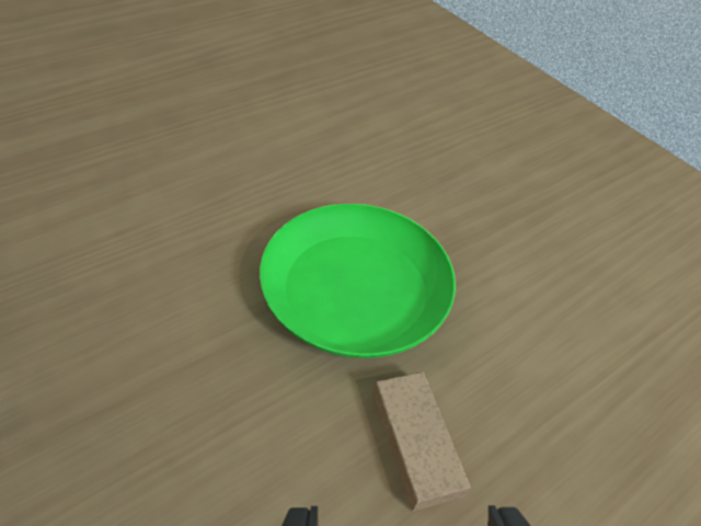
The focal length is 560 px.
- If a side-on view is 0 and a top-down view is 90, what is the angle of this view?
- 49 degrees
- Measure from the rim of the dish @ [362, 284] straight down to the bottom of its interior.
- 1.9 centimeters
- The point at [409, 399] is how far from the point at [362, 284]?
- 10.4 centimeters
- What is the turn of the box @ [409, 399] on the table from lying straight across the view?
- 74 degrees
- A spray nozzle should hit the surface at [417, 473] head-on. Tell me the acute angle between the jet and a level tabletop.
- 90 degrees
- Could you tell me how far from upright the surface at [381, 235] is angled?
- 58 degrees
